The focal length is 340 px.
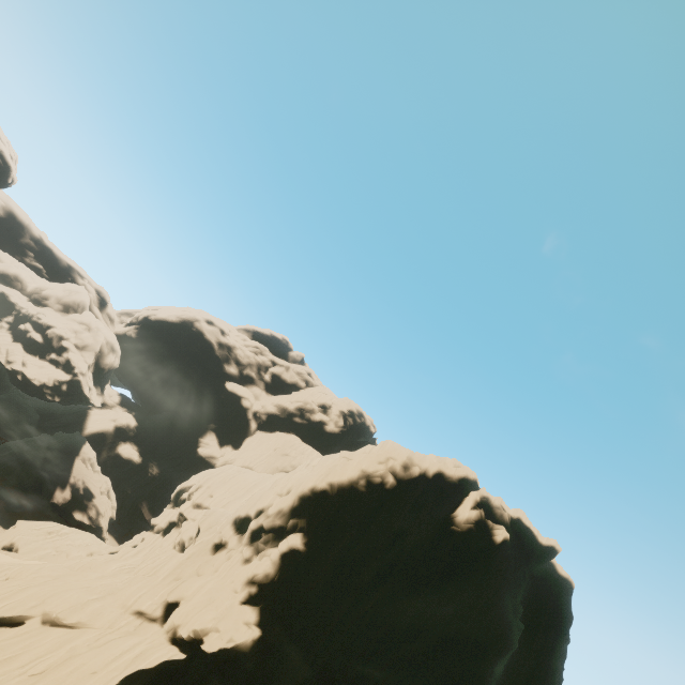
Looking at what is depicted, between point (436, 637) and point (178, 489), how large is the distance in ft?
126

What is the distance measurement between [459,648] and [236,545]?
18.7m

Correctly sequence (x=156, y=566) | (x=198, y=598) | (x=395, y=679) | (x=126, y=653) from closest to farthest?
1. (x=126, y=653)
2. (x=198, y=598)
3. (x=395, y=679)
4. (x=156, y=566)

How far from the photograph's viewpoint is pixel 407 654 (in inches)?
989

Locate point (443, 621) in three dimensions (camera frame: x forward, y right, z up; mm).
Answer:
(24969, 7374, -20326)

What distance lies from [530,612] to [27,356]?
7913cm

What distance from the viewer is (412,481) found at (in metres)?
27.6

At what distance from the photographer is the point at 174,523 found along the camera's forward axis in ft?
137

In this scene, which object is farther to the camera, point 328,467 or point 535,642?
point 535,642

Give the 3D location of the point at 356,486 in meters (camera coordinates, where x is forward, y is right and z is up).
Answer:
(27.47, 1.16, -11.55)

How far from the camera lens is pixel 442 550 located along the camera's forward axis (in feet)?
81.6

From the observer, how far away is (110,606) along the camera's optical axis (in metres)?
23.2

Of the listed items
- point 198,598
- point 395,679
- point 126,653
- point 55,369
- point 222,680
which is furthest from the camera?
point 55,369

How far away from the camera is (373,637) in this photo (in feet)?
83.5

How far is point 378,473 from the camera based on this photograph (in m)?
27.8

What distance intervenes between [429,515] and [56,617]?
2598cm

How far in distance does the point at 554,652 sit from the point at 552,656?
1.45 ft

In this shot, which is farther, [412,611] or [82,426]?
[82,426]

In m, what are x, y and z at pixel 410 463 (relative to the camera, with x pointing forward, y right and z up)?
(28.33, 5.62, -10.05)

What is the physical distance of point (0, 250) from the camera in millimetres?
77625

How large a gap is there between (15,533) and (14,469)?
2441 cm

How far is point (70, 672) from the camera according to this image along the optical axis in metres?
17.2

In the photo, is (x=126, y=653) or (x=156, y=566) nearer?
(x=126, y=653)
